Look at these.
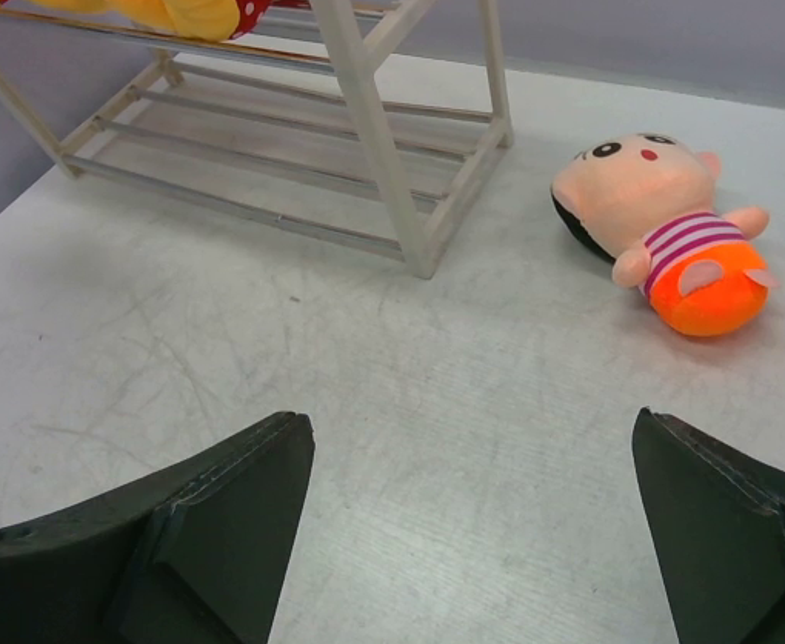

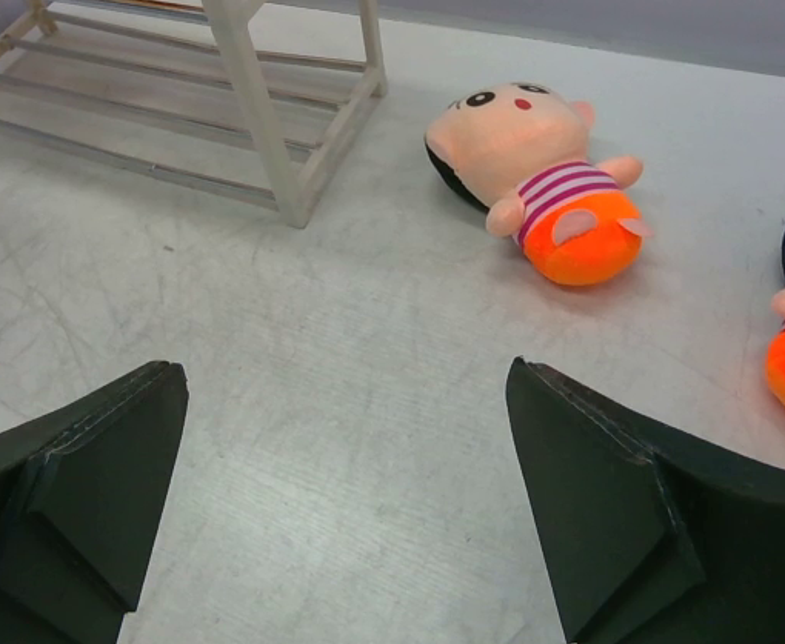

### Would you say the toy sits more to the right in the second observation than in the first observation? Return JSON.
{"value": "no"}

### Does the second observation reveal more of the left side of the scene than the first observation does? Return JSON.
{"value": "no"}

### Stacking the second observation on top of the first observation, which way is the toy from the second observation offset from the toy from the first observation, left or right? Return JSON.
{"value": "left"}

